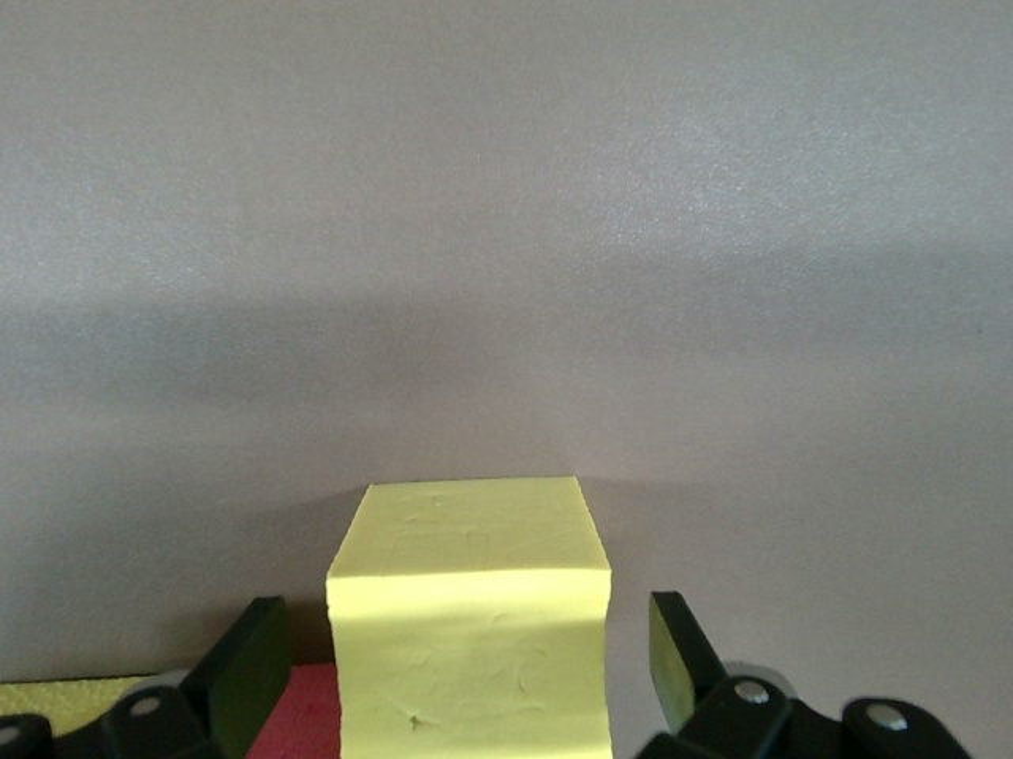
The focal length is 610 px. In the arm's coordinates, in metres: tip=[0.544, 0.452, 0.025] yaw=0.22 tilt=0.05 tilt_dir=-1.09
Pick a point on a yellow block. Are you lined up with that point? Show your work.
Yellow block: pixel (68, 702)
Where the gripper would land: (469, 604)
Offset right in the picture ≈ -0.128 m
Offset up in the picture ≈ -0.043 m
Picture right, in the arm's axes = (cos(yaw), sin(yaw)) = (cos(0.22), sin(0.22)) = (0.976, 0.218)
Picture up, in the arm's axes = (-sin(yaw), cos(yaw)) = (-0.218, 0.976)
Move = offset right * picture right + offset up * picture up = -0.128 * (0.976, 0.218) + (-0.043) * (-0.218, 0.976) = (-0.116, -0.070) m
Target = tip + move = (0.544, 0.452) + (-0.116, -0.070) = (0.428, 0.382) m
Distance to move = sqrt((-0.116)^2 + (-0.070)^2) = 0.135 m
Lined up (within 0.02 m)? 0.135 >= 0.02, so no
